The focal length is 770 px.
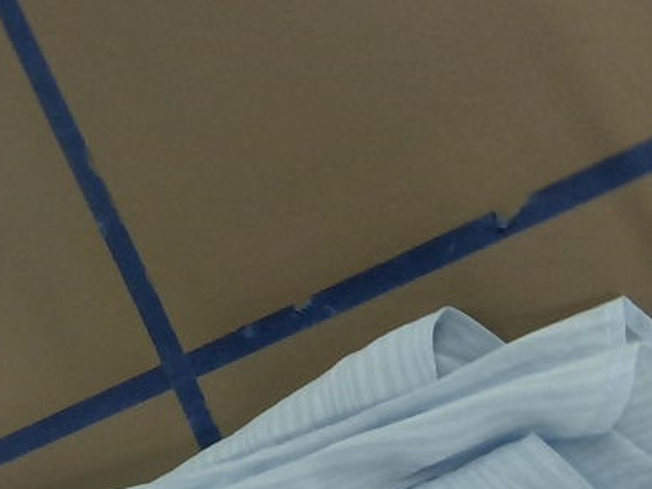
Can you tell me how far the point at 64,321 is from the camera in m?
0.28

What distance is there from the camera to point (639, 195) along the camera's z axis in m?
0.24

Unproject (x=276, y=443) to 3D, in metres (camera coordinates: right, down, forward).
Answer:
(-0.017, 0.069, 0.265)

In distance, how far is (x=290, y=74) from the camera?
10.37 inches

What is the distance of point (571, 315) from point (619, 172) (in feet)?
0.15

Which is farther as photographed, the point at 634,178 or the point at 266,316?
the point at 266,316

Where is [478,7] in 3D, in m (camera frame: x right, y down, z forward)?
(0.048, -0.075, 0.251)

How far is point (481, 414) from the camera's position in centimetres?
24.4

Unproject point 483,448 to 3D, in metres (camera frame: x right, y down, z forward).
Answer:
(0.049, 0.064, 0.246)

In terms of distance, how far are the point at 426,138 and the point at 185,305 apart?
0.336 ft

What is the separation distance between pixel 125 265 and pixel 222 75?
0.08m

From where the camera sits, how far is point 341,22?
260 mm

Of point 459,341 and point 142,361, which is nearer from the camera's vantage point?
point 459,341

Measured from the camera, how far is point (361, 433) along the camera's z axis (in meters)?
0.26

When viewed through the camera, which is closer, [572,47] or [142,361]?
[572,47]

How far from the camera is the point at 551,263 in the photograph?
249 millimetres

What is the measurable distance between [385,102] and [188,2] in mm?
79

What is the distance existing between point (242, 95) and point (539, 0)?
101mm

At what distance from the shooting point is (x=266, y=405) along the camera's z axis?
0.27 m

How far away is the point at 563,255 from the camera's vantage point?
24.8 cm

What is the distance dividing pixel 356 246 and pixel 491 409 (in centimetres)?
6.8
